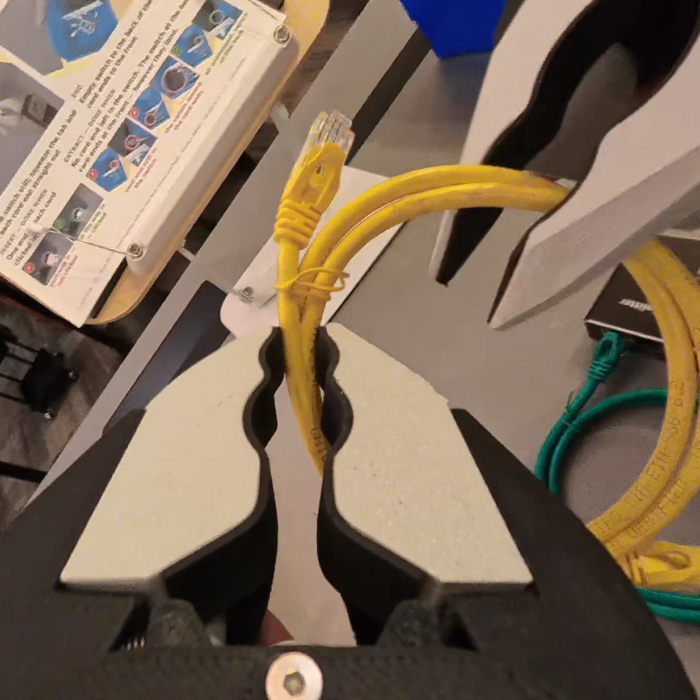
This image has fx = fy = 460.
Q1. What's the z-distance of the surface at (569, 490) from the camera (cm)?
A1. 27.7 cm

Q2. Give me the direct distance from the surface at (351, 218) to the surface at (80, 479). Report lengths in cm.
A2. 9.1 cm

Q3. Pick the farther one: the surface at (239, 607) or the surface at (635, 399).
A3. the surface at (239, 607)

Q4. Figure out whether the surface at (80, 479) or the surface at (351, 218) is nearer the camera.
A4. the surface at (80, 479)

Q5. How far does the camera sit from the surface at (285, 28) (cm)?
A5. 33.6 cm

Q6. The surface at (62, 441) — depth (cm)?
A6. 204.1 cm

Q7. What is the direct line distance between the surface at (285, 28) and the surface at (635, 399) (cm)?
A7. 33.6 cm

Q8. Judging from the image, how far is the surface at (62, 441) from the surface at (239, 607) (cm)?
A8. 218.1 cm

